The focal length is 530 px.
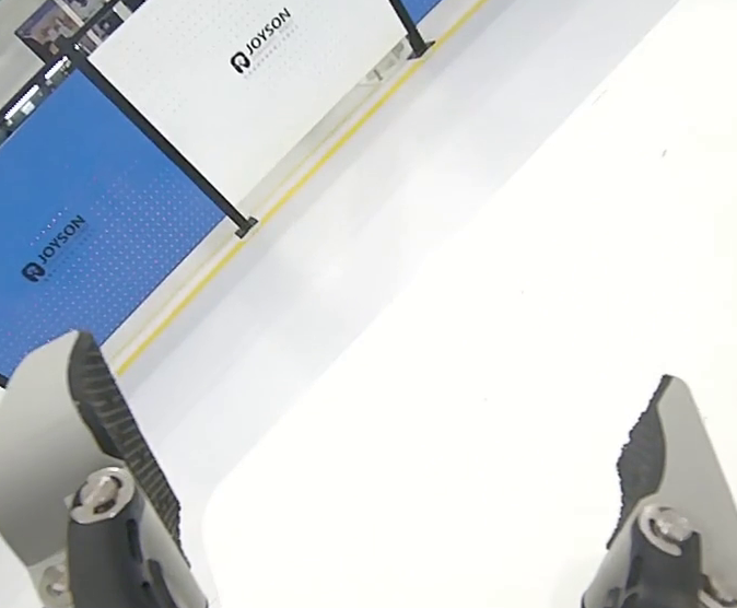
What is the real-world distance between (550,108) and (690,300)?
1847 millimetres

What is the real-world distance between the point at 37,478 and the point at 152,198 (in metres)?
2.959

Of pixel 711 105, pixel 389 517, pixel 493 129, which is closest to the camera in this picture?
pixel 389 517

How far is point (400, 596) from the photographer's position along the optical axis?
34.2cm

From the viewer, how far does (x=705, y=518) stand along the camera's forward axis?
0.275 ft

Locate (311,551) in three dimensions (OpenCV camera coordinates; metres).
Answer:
(-0.047, 0.202, 0.412)

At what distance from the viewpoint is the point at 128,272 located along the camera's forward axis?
2847 mm

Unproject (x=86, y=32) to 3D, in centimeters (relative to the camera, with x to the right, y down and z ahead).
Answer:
(-131.2, -126.5, 252.8)

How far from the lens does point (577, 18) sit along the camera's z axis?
7.657 ft

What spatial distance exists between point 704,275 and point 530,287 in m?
0.136

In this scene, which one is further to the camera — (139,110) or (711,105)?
(139,110)

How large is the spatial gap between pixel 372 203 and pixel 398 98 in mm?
910

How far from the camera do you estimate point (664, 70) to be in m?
0.547

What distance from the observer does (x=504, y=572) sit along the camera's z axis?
313 mm

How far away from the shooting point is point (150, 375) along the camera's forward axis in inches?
99.95

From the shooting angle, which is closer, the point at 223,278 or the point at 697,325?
the point at 697,325

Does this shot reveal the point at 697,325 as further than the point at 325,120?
No

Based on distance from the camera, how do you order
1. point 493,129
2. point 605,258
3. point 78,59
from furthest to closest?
1. point 78,59
2. point 493,129
3. point 605,258

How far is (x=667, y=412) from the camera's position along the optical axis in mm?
104

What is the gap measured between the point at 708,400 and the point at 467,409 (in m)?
0.169

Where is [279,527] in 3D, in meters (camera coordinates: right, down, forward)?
(-0.079, 0.198, 0.450)

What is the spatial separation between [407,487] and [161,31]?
110.72 inches

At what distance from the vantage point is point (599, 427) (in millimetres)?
341
